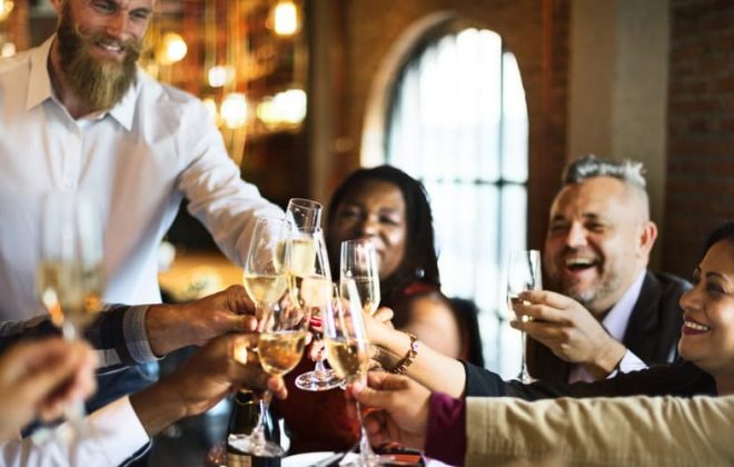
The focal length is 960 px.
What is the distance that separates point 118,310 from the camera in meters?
2.13

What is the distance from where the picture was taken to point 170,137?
9.23 feet

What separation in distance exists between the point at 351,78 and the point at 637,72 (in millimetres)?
3055

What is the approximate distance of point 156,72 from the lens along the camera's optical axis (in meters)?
7.75

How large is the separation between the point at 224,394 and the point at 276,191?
6510 mm

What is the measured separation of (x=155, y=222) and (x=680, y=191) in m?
2.27

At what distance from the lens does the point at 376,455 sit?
1.88 meters

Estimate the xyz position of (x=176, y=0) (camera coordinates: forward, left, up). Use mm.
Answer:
(8422, 1676, 2047)

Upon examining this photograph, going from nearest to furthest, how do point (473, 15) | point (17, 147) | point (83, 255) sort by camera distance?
1. point (83, 255)
2. point (17, 147)
3. point (473, 15)

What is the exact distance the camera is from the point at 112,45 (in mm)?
2697

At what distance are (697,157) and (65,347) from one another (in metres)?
3.23

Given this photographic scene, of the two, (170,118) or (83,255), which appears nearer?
(83,255)

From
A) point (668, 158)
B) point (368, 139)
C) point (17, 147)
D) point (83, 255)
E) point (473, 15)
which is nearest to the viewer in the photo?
point (83, 255)

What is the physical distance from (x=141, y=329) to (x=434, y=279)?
1245 mm

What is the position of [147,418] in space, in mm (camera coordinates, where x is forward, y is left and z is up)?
(1618, 371, -313)

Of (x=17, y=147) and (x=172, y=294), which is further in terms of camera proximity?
(x=172, y=294)

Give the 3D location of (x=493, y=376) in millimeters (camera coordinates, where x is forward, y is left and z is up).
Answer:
(2098, -276, -313)

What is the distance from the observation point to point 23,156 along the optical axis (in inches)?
105

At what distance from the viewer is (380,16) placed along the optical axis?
640cm

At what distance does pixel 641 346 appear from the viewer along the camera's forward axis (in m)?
2.82

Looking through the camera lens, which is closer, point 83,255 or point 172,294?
point 83,255

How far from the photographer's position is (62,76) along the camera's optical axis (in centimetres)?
272

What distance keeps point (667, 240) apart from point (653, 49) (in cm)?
82
